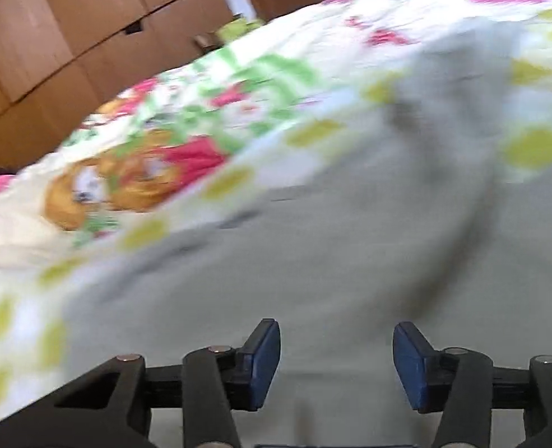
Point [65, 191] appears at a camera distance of 64.6 centimeters.
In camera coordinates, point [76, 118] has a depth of 193.9 centimeters.
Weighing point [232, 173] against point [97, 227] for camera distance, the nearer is point [232, 173].
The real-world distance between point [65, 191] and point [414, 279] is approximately 61.0 centimeters.
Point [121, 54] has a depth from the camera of 189.1 centimeters.
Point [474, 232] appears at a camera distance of 24.4 centimeters.
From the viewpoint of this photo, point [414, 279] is 23.4 centimeters away.
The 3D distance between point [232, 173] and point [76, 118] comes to 184.0 centimeters.
